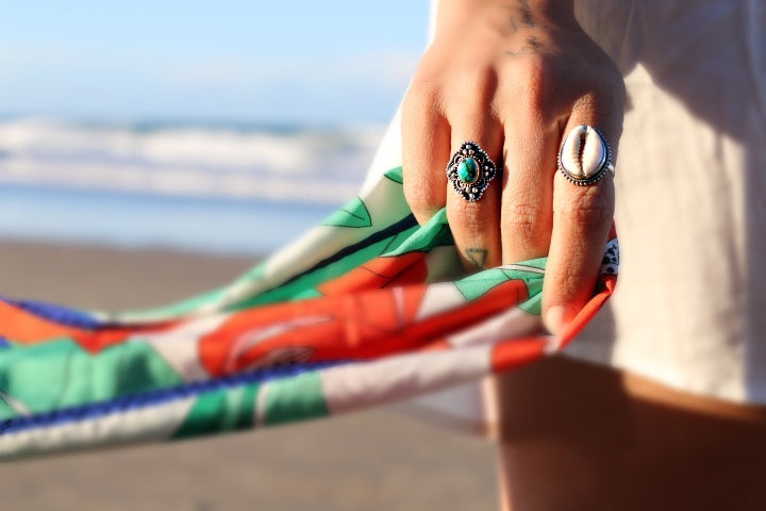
Find the depth of the silver ring seen at column 470, row 170.
A: 48.5 centimeters
B: 89.4 centimeters
C: 26.3 centimeters
A

What's the distance from my viewpoint to the cowrie shell ring seen at column 585, row 157?
A: 29.3 centimeters
B: 47.4 centimeters
B

Work out how far the surface at column 304, row 407 is from the camera's viewpoint.
A: 23.8 centimeters
B: 12.5 centimeters
C: 85.8 centimeters
D: 45.2 centimeters
D

Which is the far one, the surface at column 307, row 410 or the surface at column 473, row 19?
A: the surface at column 307, row 410
B: the surface at column 473, row 19
B

